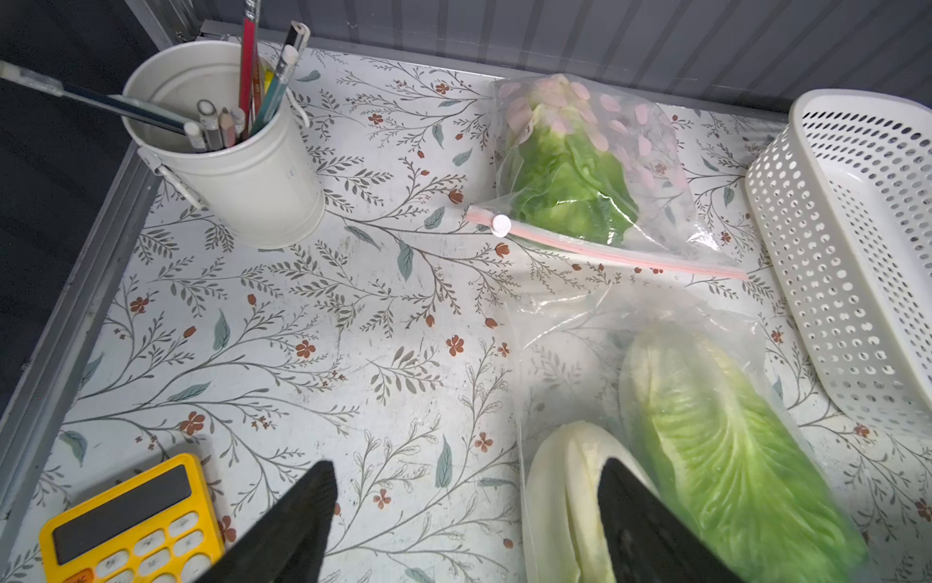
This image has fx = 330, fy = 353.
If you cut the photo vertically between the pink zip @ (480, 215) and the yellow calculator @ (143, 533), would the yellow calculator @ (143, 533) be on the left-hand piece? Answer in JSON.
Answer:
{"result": "yes"}
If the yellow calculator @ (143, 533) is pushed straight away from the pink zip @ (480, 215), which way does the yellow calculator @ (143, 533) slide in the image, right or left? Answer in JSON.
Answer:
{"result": "left"}
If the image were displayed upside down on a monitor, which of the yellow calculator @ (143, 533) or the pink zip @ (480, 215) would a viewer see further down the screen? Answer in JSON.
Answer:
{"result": "the pink zip"}
